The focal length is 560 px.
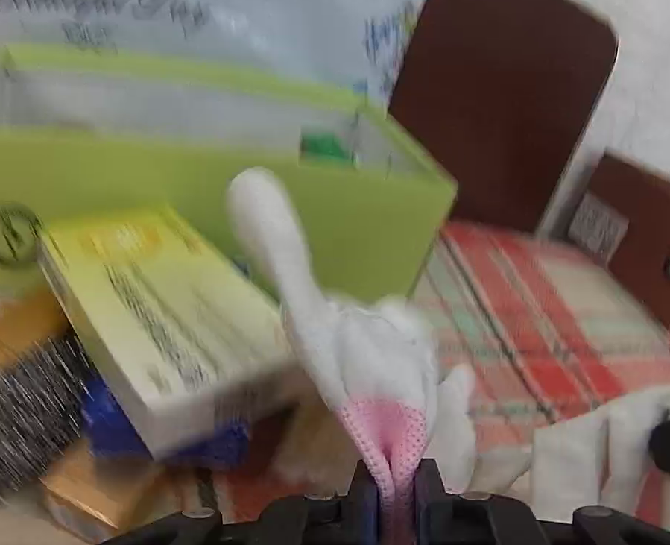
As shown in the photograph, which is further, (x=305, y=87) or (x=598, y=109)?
(x=598, y=109)

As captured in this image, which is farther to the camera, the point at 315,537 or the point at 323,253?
the point at 323,253

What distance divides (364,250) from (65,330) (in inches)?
6.42

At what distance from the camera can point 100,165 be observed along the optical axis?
0.230 meters

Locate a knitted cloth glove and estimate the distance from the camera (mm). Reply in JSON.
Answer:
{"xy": [383, 354], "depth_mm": 160}

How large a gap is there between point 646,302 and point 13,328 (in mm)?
504

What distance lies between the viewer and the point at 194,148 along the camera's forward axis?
24.0cm

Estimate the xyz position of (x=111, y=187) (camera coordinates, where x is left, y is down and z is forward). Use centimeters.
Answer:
(10.3, -4.1, 23.8)

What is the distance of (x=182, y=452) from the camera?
17.5cm

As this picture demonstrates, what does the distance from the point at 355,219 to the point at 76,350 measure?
0.510ft

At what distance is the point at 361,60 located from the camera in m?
0.405

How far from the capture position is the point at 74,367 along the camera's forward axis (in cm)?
18.7

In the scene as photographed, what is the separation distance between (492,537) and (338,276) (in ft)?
0.760

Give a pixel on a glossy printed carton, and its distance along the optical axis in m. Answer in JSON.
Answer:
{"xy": [165, 317], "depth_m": 0.183}

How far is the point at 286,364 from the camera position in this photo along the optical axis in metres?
0.181

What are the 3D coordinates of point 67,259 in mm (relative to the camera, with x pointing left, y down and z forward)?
(104, -7, 197)

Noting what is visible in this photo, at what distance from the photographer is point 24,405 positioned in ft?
0.527

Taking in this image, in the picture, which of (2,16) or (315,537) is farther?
(2,16)

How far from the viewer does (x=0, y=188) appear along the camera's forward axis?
219mm
